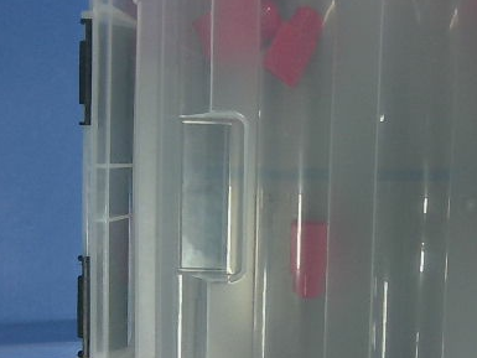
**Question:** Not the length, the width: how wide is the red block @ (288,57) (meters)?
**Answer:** My estimate is 0.021 m.

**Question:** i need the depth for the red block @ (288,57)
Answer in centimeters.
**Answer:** Roughly 30.1 cm from the viewpoint.

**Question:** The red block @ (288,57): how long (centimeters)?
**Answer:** Probably 4.0 cm.

